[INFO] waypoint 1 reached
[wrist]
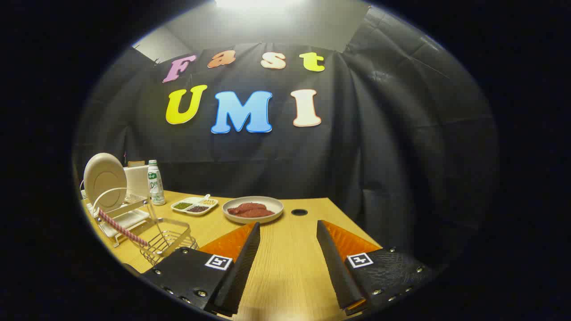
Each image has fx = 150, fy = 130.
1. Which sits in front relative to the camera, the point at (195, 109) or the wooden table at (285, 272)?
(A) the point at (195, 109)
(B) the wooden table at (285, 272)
B
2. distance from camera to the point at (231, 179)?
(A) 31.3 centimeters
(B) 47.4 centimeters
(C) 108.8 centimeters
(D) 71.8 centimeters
D
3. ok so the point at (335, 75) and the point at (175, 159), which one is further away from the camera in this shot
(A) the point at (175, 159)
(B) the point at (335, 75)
B
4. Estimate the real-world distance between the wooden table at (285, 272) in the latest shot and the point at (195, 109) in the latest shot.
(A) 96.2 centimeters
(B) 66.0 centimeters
A
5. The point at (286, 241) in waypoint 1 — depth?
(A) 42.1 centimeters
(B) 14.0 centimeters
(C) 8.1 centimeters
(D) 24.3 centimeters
D
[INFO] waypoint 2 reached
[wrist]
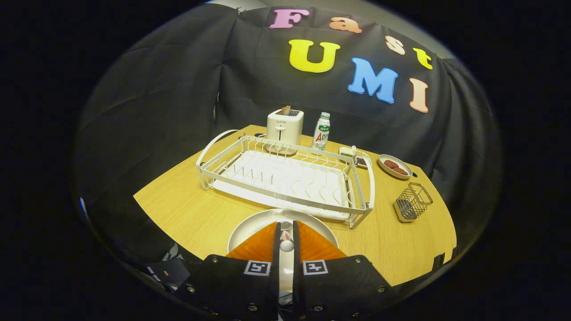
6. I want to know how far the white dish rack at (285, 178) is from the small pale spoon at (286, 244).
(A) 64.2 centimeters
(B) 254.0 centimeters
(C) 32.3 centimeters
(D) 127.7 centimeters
C
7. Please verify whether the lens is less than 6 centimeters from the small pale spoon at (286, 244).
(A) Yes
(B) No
B
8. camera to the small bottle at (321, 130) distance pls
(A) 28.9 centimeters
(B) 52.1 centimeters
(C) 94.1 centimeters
B
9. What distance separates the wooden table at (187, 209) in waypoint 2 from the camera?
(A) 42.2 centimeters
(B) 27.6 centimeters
B
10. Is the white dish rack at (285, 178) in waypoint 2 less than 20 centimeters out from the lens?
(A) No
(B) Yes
A
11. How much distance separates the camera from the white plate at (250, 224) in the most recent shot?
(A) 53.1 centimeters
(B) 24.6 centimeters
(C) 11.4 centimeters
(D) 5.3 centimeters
B
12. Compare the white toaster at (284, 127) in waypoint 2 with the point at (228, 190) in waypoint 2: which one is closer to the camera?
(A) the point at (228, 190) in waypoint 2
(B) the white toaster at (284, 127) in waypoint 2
A
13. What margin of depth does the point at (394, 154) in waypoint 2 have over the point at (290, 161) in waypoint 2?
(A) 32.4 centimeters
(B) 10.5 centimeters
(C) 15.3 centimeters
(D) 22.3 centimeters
A
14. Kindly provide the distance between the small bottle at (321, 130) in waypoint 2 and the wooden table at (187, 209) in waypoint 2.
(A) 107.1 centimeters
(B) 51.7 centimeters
B
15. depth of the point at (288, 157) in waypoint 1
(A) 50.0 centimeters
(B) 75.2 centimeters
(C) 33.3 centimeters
B
